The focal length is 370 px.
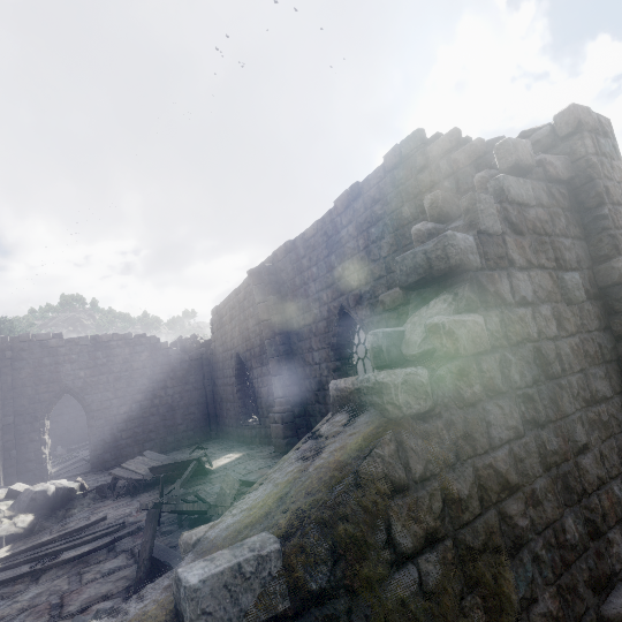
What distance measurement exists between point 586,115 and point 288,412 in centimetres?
1068

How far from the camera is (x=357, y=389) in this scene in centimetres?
298

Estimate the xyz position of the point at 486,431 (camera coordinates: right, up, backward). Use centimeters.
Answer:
(154, -106, -314)

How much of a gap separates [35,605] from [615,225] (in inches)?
392

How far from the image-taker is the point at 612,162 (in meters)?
5.30

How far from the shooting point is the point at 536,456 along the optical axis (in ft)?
11.2

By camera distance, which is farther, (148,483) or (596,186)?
(148,483)

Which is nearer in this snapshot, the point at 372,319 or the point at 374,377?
the point at 374,377

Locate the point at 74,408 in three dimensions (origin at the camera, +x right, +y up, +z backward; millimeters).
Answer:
(-16293, -6770, -25921)

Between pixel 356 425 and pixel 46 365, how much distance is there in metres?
19.9

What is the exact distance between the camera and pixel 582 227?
499 cm

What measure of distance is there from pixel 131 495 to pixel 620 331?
12679 mm

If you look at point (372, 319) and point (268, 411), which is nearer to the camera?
point (372, 319)

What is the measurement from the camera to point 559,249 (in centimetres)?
453

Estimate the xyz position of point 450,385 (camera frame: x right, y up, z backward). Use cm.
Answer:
(119, -63, -305)

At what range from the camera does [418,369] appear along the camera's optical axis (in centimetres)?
287

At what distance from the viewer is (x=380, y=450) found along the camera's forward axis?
8.33 feet

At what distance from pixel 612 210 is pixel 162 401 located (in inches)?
798

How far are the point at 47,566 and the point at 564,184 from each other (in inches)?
414

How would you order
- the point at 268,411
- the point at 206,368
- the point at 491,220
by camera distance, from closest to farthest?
the point at 491,220 → the point at 268,411 → the point at 206,368

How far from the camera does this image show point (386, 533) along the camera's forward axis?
2371 mm

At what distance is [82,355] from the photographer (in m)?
18.7

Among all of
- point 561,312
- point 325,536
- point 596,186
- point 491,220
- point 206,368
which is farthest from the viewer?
point 206,368
